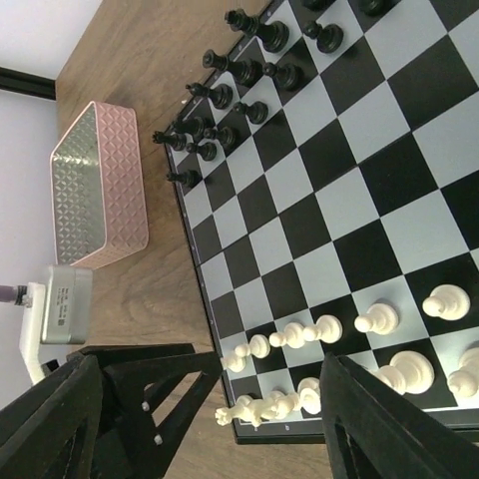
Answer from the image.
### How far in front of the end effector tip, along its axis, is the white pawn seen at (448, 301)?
roughly 7 centimetres

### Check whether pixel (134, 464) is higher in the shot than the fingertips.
no

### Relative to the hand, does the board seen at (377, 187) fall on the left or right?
right

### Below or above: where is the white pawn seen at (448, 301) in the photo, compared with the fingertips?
above

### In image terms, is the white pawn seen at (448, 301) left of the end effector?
no

